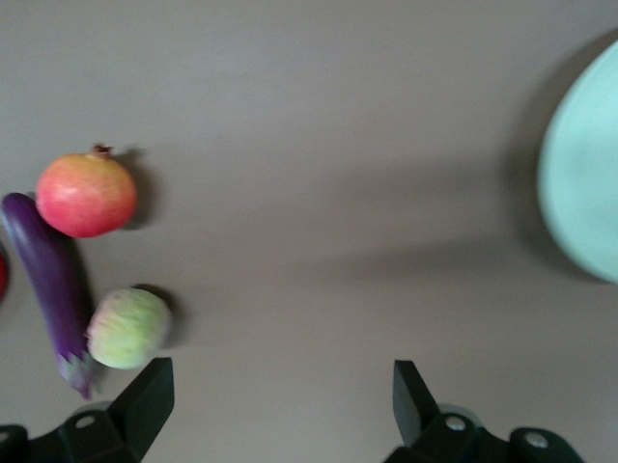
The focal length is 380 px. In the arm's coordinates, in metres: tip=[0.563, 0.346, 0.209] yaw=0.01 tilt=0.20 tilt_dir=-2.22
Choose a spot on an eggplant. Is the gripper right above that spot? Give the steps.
Eggplant: pixel (54, 289)
Where the gripper would land: (324, 236)
Error right in the picture ≈ -0.273 m
Error up in the picture ≈ -0.052 m
Picture right, in the arm's axes = (cos(yaw), sin(yaw)) = (cos(0.01), sin(0.01)) = (1.000, 0.010)
Picture up, in the arm's axes = (-sin(yaw), cos(yaw)) = (-0.010, 1.000)
Move = error right × picture right + error up × picture up = -0.273 × (1.000, 0.010) + (-0.052) × (-0.010, 1.000) = (-0.272, -0.055) m
New position = tip + move = (0.563, 0.346) + (-0.272, -0.055) = (0.291, 0.291) m
Length of the move = √((-0.272)² + (-0.055)²) = 0.278 m
Lined up (within 0.02 m)? 0.278 ≥ 0.02, so no
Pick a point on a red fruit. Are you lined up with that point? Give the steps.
Red fruit: pixel (86, 193)
Where the gripper would land: (324, 236)
Error right in the picture ≈ -0.193 m
Error up in the picture ≈ 0.053 m
Picture right, in the arm's axes = (cos(yaw), sin(yaw)) = (cos(0.01), sin(0.01)) = (1.000, 0.010)
Picture up, in the arm's axes = (-sin(yaw), cos(yaw)) = (-0.010, 1.000)
Move = error right × picture right + error up × picture up = -0.193 × (1.000, 0.010) + 0.053 × (-0.010, 1.000) = (-0.194, 0.051) m
New position = tip + move = (0.563, 0.346) + (-0.194, 0.051) = (0.369, 0.397) m
Length of the move = √((-0.194)² + 0.051²) = 0.201 m
Lined up (within 0.02 m)? 0.201 ≥ 0.02, so no
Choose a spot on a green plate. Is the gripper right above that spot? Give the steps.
Green plate: pixel (583, 184)
Where the gripper would land: (324, 236)
Error right in the picture ≈ 0.224 m
Error up in the picture ≈ 0.054 m
Picture right, in the arm's axes = (cos(yaw), sin(yaw)) = (cos(0.01), sin(0.01)) = (1.000, 0.010)
Picture up, in the arm's axes = (-sin(yaw), cos(yaw)) = (-0.010, 1.000)
Move = error right × picture right + error up × picture up = 0.224 × (1.000, 0.010) + 0.054 × (-0.010, 1.000) = (0.223, 0.056) m
New position = tip + move = (0.563, 0.346) + (0.223, 0.056) = (0.786, 0.402) m
Length of the move = √(0.223² + 0.056²) = 0.230 m
Lined up (within 0.02 m)? 0.230 ≥ 0.02, so no
